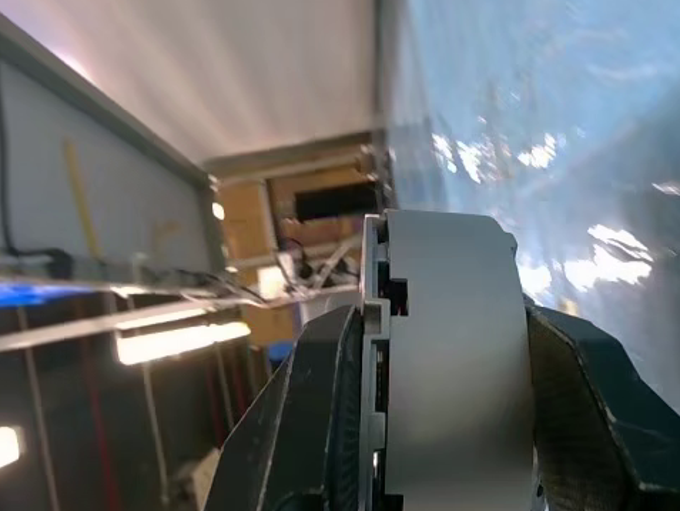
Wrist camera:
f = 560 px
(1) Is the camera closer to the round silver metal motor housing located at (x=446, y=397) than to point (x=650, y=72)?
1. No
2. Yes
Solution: 2.
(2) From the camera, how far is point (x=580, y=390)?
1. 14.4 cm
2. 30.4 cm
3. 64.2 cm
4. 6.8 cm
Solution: 4.
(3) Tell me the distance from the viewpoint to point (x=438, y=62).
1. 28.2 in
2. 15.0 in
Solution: 2.
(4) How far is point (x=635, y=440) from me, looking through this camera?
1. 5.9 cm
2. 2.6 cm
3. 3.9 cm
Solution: 1.
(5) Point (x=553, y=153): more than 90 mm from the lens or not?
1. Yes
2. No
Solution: 1.
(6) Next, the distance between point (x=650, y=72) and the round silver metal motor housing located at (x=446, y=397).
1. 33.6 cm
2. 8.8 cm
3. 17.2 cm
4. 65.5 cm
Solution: 2.
